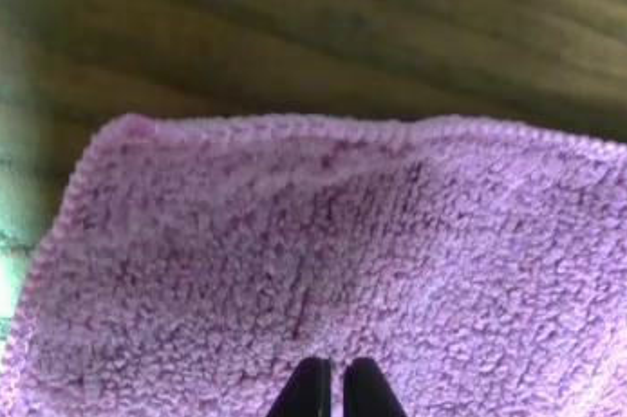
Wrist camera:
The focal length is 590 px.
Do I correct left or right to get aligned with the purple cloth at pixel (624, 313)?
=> Right.
